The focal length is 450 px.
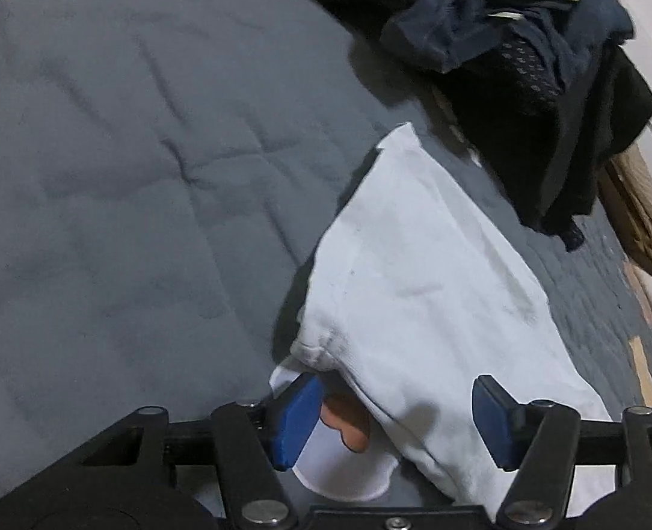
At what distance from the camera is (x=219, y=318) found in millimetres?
158

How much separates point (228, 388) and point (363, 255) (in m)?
0.096

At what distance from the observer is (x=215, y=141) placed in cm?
19.2

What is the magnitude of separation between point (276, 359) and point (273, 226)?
60 millimetres

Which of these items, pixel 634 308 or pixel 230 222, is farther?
pixel 634 308

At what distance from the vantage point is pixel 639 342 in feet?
2.790

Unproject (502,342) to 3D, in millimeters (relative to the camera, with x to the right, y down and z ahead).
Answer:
(112, 49, 269)

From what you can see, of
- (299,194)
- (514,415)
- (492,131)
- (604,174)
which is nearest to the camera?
(514,415)

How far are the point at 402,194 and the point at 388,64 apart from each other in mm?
190

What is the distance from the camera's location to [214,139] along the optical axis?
0.191 m

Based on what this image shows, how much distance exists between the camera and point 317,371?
177 mm

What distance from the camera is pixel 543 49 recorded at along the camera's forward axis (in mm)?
350

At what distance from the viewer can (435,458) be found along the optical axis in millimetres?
181

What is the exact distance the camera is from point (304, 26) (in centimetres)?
30.2

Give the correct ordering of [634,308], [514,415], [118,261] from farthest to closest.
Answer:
1. [634,308]
2. [118,261]
3. [514,415]

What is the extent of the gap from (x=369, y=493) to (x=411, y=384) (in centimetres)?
5.2

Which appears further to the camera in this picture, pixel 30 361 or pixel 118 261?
pixel 118 261

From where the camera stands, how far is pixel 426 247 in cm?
25.1

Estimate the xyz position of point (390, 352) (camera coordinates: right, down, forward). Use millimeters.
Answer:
(28, 38, 192)

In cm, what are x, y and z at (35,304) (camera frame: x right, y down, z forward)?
(-8.7, 1.1, 11.3)

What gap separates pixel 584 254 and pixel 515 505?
0.781m

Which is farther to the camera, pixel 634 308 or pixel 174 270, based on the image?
pixel 634 308

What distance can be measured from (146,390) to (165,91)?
0.413ft
